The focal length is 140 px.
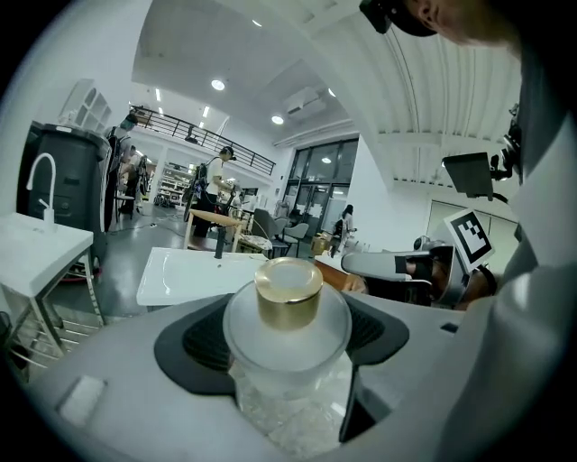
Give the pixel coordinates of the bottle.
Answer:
(288,318)

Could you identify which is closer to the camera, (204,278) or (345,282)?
(204,278)

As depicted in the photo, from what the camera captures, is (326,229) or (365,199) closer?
(365,199)

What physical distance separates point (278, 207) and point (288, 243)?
402.7 cm

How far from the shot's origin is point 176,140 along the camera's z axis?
391.1 centimetres

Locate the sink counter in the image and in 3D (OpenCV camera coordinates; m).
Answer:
(176, 273), at (-0.458, 0.189, 0.454)

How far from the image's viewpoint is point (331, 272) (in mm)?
1307

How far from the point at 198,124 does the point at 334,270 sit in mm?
8016

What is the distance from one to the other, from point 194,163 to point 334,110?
623.1cm

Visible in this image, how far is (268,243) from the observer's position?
143.9 centimetres

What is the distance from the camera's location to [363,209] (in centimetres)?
367.2

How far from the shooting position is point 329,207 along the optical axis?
197.96 inches

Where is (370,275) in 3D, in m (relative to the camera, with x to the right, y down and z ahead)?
(0.099, 0.057, 0.142)

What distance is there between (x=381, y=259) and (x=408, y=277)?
37mm

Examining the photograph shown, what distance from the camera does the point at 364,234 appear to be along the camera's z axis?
3.539 meters

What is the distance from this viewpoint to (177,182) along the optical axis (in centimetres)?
470.3

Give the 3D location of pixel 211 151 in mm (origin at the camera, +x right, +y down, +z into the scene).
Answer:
(-3308, -3352, 5010)

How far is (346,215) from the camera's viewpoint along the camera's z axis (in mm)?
2946

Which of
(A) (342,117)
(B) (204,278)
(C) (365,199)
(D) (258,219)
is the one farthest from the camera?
(A) (342,117)
